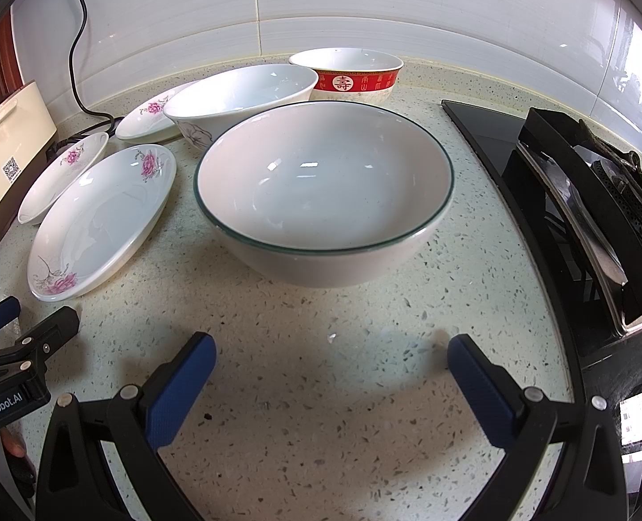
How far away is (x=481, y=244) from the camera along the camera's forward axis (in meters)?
0.142

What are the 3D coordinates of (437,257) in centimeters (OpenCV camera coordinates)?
(6.3, -0.2, 13.7)

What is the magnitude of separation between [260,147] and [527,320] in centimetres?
16.9

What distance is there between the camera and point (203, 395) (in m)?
0.099

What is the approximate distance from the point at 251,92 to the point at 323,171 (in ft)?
0.383

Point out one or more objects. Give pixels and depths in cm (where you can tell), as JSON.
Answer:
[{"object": "green-rimmed bowl", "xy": [323, 190], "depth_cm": 14.3}, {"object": "red-banded bowl", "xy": [348, 79], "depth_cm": 17.5}, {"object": "black stove", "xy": [594, 204]}]

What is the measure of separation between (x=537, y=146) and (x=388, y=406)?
23.8 cm

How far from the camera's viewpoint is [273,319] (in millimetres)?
120

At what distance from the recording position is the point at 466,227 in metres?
0.150

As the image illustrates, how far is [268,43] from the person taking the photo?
0.266 metres

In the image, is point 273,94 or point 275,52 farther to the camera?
point 275,52

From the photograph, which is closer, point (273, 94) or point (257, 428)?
point (257, 428)

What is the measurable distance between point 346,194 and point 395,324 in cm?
7.1

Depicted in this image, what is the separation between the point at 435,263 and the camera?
0.135m

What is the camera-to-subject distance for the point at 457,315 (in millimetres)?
117

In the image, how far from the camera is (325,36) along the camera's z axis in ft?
0.844

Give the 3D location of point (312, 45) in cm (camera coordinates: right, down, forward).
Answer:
(-1.5, -27.6, 27.0)

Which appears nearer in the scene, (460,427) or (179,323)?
(460,427)
